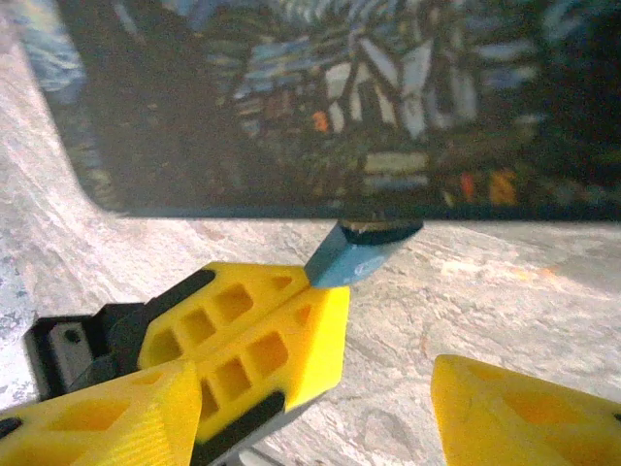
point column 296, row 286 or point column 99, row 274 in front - point column 296, row 286
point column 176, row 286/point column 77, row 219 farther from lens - point column 77, row 219
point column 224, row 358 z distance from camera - 108 millimeters
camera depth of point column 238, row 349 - 108 millimeters
